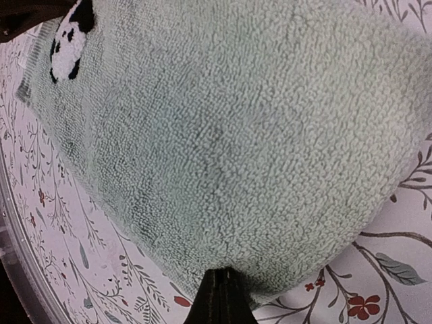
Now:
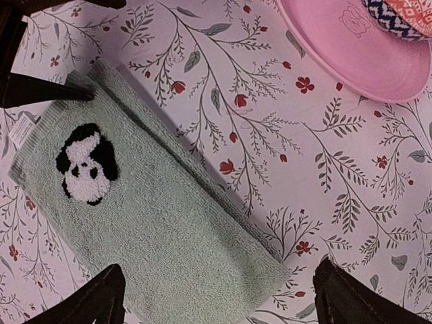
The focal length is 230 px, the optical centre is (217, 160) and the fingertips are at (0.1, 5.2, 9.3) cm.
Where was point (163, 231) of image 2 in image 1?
[149, 61]
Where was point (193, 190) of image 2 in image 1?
out of view
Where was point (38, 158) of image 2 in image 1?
[38, 65]
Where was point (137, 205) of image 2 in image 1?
[114, 41]
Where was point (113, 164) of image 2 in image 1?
[90, 14]
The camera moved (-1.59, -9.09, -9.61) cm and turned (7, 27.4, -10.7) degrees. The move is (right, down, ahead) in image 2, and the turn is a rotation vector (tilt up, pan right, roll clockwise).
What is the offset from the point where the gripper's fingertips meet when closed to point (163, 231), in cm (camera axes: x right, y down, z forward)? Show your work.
Match in image 1: (149, 61)
Lens distortion: noticeable, but triangulation still works here
With the camera's turn undone = (149, 61) rotated by (-7, -27.4, 10.7) degrees = (31, 45)
Disparity in y = 45 - 231 = -186 px
Pixels from centre = 45 - 160 = -115 px
Depth = (focal length * move down - pixels from centre * move ahead) / disparity = (230 * (-9.09) - (-115) * (-9.61)) / (-186) = (-2090.7 - 1105.15) / (-186) = -3195.85 / (-186) = 17.2 cm
Right of the camera: about -4.2 cm
Down from the camera: about 5.5 cm
From the fingertips = (right, down, depth) - fingertips = (-4.2, 5.5, 17.2) - (0.1, 5.2, 9.3) = (-4.3, 0.3, 7.9) cm
Is that point where the fingertips would close? no
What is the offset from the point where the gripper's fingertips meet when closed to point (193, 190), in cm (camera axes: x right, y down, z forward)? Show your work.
Match in image 1: out of view, so can't triangulate
Depth by eye: about 16.3 cm
Right of the camera = (x - centre x) * depth / focal length = (193 - 217) * 16.3 / 230 = -1.7 cm
Down from the camera = (y - centre y) * depth / focal length = (190 - 160) * 16.3 / 230 = 2.1 cm
From the fingertips = (right, down, depth) - fingertips = (-1.7, 2.1, 16.3) - (0.1, 5.2, 9.3) = (-1.8, -3.1, 7.0) cm
Is that point where the fingertips would close? no
